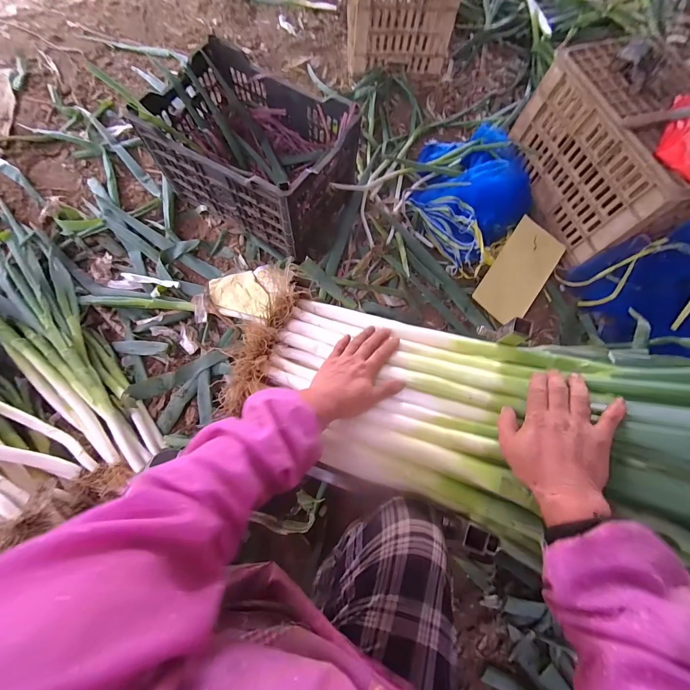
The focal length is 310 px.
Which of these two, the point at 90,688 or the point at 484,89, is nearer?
the point at 90,688

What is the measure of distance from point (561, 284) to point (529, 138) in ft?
1.454

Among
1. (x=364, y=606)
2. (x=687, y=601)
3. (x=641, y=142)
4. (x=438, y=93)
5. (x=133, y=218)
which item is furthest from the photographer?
(x=438, y=93)

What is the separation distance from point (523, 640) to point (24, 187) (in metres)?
1.728

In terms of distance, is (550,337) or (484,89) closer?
(550,337)

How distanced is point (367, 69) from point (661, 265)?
1098mm

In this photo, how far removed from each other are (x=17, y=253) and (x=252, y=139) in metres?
0.692

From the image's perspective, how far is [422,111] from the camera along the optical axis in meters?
1.097

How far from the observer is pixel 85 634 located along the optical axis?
0.158m

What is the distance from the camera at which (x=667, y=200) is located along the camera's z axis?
682mm

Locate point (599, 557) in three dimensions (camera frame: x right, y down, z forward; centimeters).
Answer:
(20.8, 17.4, 25.6)

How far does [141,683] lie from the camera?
0.502 ft

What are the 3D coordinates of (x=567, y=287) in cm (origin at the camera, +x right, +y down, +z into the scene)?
(65.0, -16.8, 91.5)

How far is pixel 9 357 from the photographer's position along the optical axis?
752mm

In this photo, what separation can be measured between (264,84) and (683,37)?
5.724 ft

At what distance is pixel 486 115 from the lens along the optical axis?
1.110 metres

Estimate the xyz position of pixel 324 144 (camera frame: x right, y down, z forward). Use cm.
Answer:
(-5.9, -57.6, 90.0)

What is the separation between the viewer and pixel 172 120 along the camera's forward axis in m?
0.812

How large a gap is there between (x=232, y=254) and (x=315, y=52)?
921 mm

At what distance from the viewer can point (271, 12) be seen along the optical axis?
124.2cm

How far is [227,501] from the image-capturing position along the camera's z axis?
0.908ft

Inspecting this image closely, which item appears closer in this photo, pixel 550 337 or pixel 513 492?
pixel 513 492

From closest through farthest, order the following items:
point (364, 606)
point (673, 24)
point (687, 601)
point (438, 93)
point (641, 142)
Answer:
1. point (687, 601)
2. point (364, 606)
3. point (641, 142)
4. point (438, 93)
5. point (673, 24)
